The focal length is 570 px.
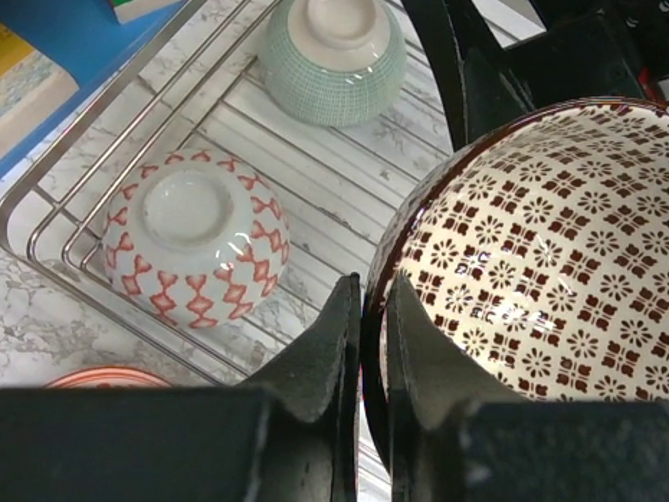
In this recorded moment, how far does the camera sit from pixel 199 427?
3.5 centimetres

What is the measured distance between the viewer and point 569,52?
0.634ft

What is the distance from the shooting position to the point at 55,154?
29.7 centimetres

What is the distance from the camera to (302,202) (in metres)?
0.421

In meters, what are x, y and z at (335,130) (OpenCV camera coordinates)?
(0.001, -0.095, 0.438)

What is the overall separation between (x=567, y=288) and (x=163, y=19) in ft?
1.238

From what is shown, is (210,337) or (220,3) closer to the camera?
(210,337)

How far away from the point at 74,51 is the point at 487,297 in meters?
0.367

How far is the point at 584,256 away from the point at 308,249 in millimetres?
257

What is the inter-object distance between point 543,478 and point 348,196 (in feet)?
1.306

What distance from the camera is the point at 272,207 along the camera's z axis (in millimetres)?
353

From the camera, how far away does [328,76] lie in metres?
0.376

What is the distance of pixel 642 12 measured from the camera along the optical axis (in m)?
0.179

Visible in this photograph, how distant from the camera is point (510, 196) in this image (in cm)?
16.7

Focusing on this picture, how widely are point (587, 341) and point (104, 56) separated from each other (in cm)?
38.4

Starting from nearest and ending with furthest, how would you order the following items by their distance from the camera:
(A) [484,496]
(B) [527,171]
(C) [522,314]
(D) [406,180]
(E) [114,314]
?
(A) [484,496]
(B) [527,171]
(C) [522,314]
(E) [114,314]
(D) [406,180]

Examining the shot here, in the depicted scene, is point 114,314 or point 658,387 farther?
point 114,314

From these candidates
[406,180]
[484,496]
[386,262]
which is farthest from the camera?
[406,180]

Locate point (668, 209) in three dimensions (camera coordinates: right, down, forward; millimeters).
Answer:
(96, -12, 154)

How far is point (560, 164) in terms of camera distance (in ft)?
0.506

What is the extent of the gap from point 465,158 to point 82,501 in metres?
0.107

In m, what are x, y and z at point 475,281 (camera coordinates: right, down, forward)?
(0.044, 0.009, 0.176)

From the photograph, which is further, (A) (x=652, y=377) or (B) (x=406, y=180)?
(B) (x=406, y=180)
